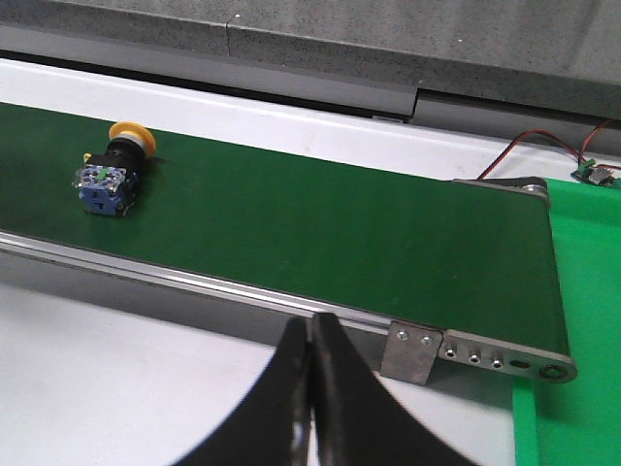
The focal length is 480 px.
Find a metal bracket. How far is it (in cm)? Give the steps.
Position in the image: (412, 345)
Edges: (385, 346), (435, 358)
Size in pixels = sqrt((435 - 385)^2 + (358 - 346)^2) = 51 px
True size ≈ 3.4 cm
Depth = focal length * true size / size in pixels = 480 * 3.4 / 51 = 32.0 cm
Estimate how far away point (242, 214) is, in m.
0.37
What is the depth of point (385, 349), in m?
0.33
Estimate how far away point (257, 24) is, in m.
0.55
